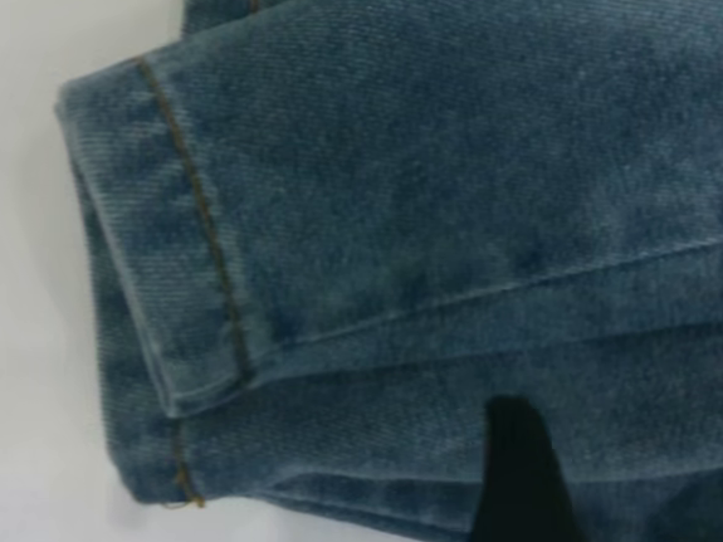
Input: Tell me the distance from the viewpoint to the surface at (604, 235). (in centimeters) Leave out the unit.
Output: 13.5
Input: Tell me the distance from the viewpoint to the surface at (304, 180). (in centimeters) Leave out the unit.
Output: 14.5
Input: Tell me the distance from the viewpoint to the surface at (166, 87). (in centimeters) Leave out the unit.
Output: 14.9
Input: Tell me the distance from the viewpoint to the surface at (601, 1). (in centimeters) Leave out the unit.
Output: 13.8
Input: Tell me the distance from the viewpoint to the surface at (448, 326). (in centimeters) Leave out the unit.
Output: 14.0
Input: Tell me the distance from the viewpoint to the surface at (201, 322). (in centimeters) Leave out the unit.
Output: 14.8
